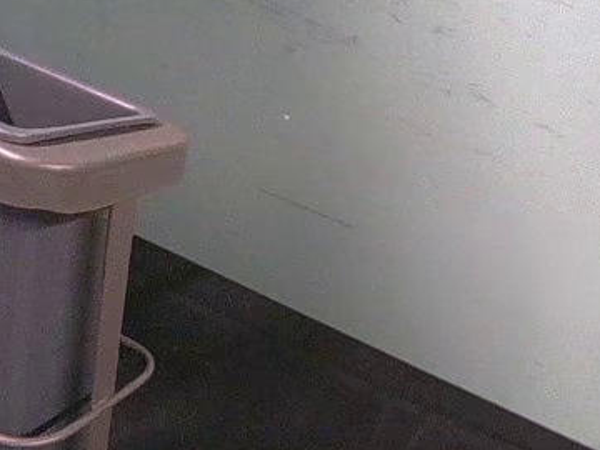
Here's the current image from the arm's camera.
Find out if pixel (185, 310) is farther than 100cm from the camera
No.
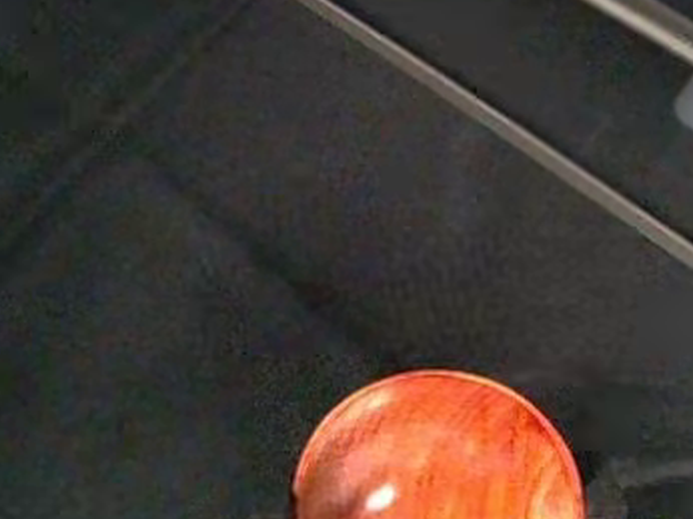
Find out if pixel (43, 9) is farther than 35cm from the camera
No.
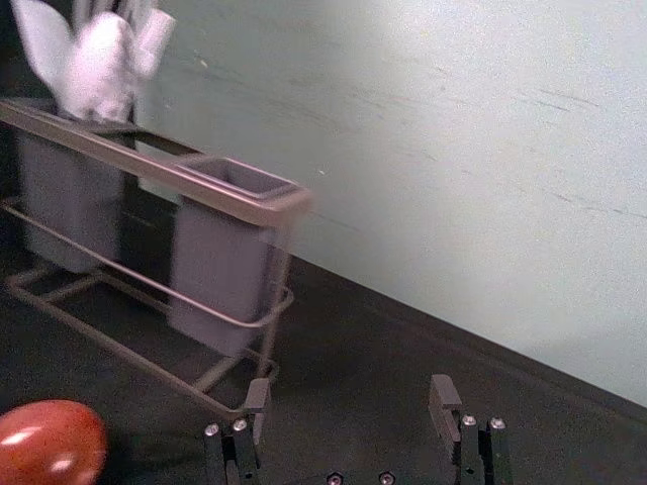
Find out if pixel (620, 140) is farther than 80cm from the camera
No.
